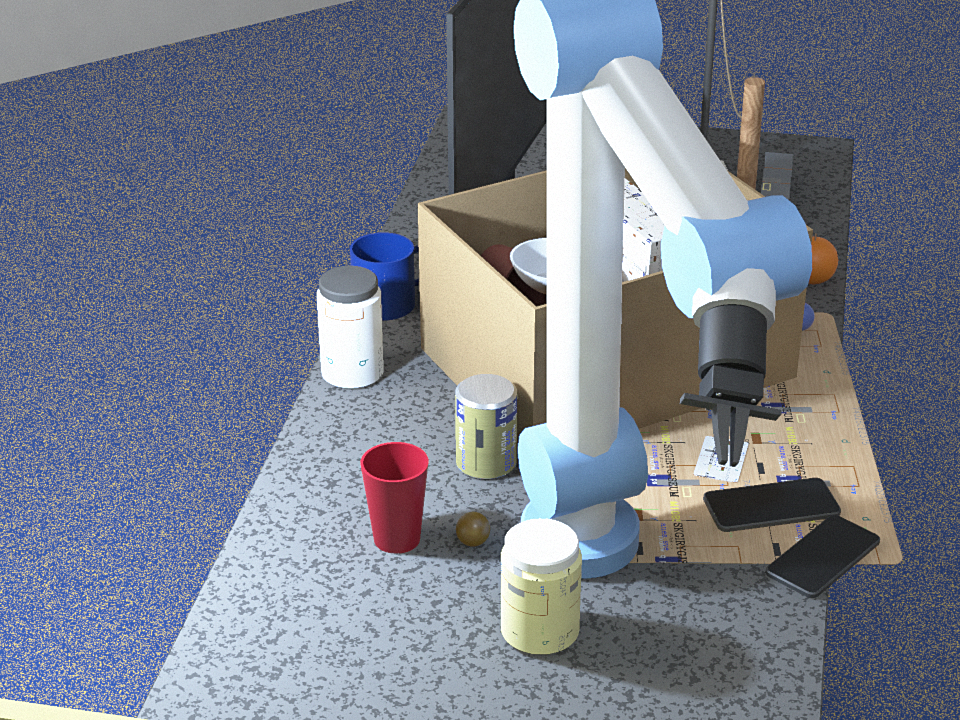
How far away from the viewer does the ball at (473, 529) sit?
The ball at (473, 529) is at a depth of 2.07 meters.
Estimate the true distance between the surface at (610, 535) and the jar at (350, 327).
The 3D distance between the surface at (610, 535) and the jar at (350, 327) comes to 0.47 meters.
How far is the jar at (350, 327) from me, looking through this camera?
In this image, the depth of the jar at (350, 327) is roughly 2.31 meters.
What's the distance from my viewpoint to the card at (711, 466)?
The card at (711, 466) is at a depth of 2.22 meters.
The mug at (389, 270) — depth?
The mug at (389, 270) appears at a camera distance of 2.47 meters.
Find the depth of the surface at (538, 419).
The surface at (538, 419) is at a depth of 2.20 meters.
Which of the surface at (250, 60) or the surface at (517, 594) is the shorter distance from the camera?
When the surface at (250, 60) and the surface at (517, 594) are compared by distance to the camera, the closer is the surface at (517, 594).
